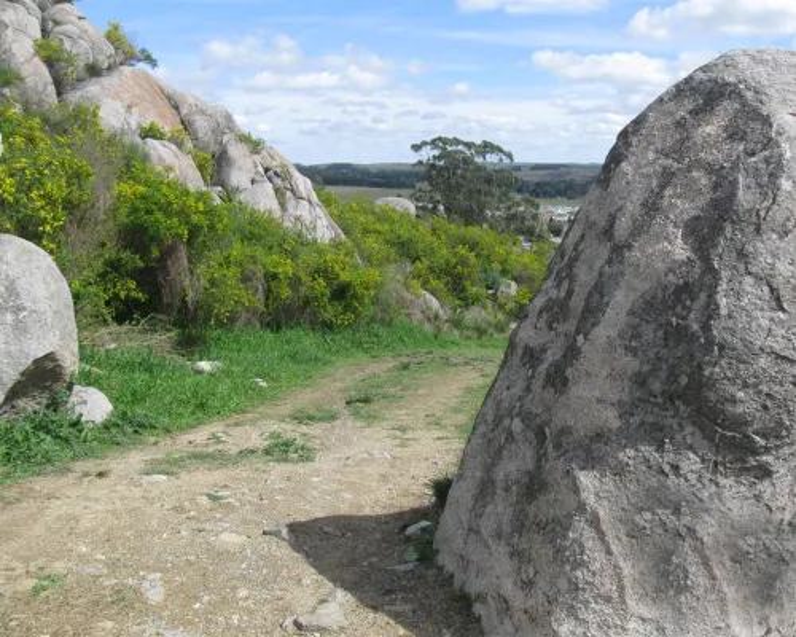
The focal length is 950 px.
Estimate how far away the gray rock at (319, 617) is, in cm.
440.2
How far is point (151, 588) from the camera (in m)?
4.75
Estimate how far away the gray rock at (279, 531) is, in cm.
547.7
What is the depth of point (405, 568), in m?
4.96
